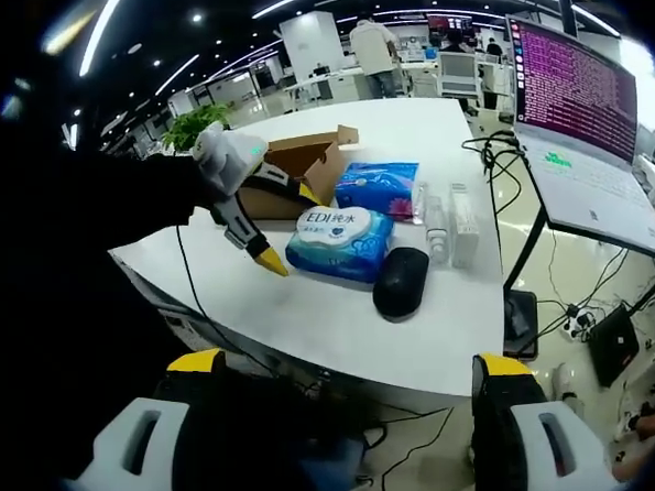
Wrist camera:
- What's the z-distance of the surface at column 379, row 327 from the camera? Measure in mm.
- About 262 mm.
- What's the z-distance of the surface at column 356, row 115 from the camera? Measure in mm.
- About 861 mm.
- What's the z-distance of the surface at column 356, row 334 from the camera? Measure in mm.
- About 265 mm.
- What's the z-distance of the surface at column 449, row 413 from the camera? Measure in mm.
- About 615 mm.
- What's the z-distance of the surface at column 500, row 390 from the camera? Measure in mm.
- About 58 mm.
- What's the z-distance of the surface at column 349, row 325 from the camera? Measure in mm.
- About 275 mm.
